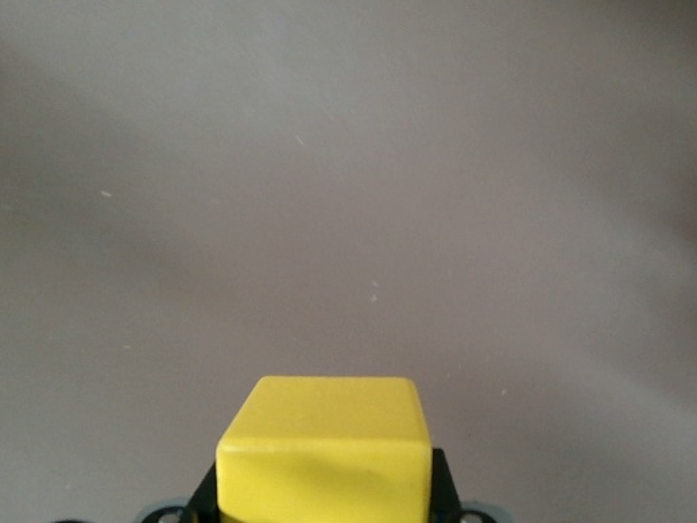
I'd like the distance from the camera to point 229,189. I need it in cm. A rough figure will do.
About 49 centimeters.
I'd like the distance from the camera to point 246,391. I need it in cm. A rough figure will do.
About 51 centimeters.
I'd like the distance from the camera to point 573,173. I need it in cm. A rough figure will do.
About 45 centimeters.
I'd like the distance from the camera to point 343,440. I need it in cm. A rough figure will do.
About 12 centimeters.
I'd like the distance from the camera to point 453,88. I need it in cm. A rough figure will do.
About 46 centimeters.
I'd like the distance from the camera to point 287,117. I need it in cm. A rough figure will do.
About 48 centimeters.
